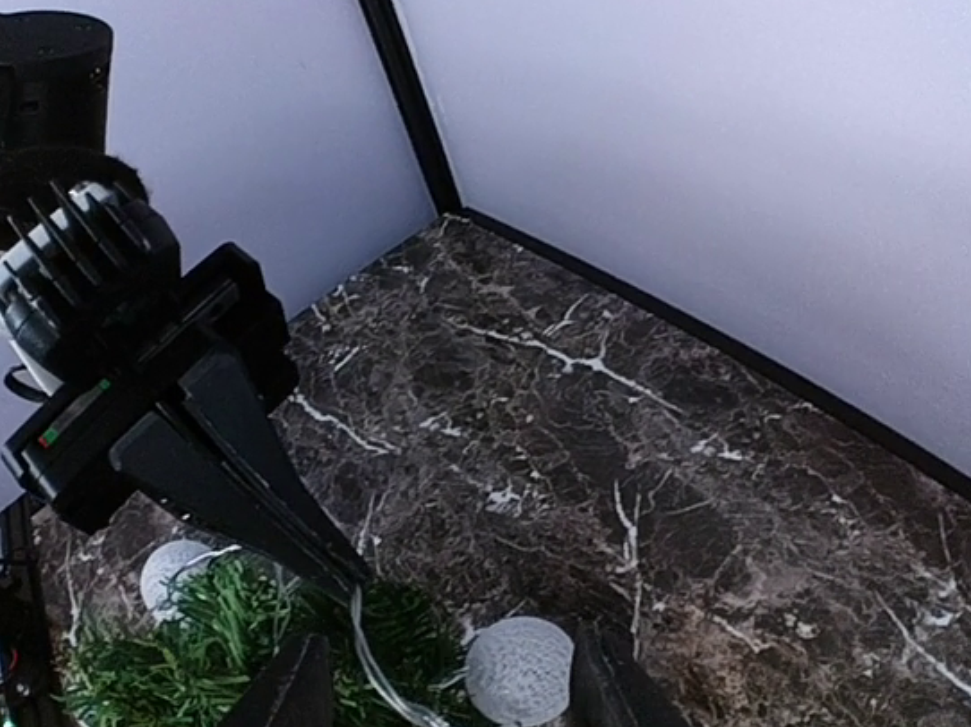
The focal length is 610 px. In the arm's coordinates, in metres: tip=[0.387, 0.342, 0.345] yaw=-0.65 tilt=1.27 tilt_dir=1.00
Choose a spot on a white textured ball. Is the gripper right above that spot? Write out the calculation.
White textured ball: pixel (520, 658)
Going straight down, the gripper lands: below the image
Error right in the image ≈ -0.010 m
Error up in the image ≈ 0.050 m
Image right, in the arm's axes = (cos(yaw), sin(yaw)) = (cos(-0.65), sin(-0.65)) = (0.796, -0.605)
Image up, in the arm's axes = (-sin(yaw), cos(yaw)) = (0.605, 0.796)
Move = error right × image right + error up × image up = -0.010 × (0.796, -0.605) + 0.050 × (0.605, 0.796) = (0.022, 0.046) m
Target = tip + move = (0.387, 0.342) + (0.022, 0.046) = (0.409, 0.388) m
Distance to move = √(0.022² + 0.046²) = 0.051 m
Lined up (within 0.02 m)? 0.051 ≥ 0.02, so no
